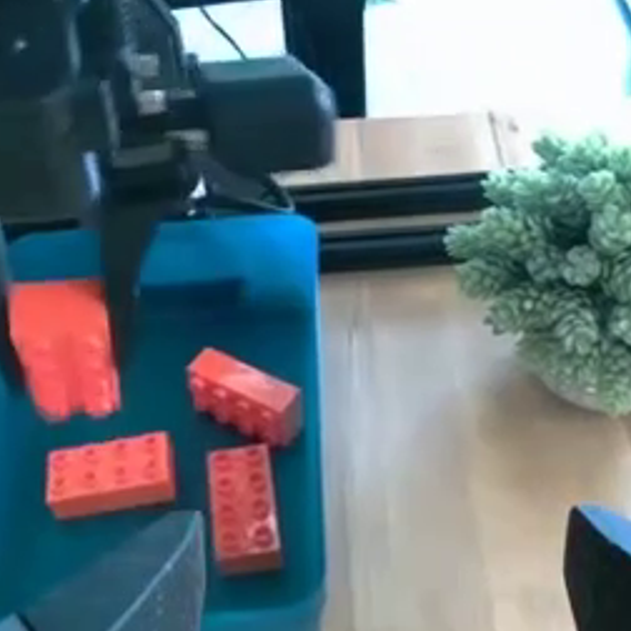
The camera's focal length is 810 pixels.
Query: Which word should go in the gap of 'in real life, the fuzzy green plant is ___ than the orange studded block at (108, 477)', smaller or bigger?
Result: Bigger
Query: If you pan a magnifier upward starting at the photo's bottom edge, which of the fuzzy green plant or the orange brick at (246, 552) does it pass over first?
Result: The orange brick
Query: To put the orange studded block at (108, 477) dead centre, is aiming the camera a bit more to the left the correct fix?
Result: Yes
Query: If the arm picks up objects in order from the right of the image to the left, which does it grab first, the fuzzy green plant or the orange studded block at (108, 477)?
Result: The fuzzy green plant
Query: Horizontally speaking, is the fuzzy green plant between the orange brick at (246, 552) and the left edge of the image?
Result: No
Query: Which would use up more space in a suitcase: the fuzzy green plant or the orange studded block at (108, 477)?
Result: The fuzzy green plant
